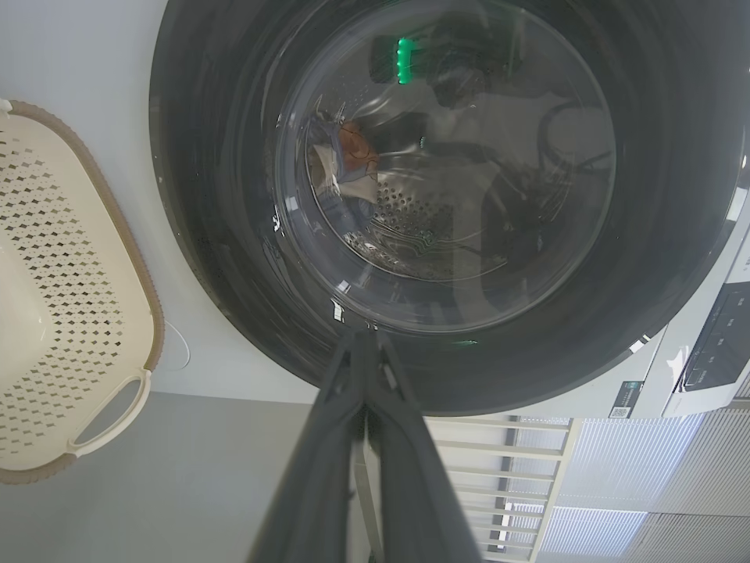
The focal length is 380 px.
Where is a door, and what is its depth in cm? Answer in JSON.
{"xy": [203, 257], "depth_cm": 34.7}
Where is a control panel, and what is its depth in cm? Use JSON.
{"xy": [735, 328], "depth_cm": 35.9}
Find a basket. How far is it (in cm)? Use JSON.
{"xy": [102, 249], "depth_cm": 39.8}
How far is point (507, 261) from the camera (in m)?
0.37
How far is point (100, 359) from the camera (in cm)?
42.8
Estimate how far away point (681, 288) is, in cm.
29.0
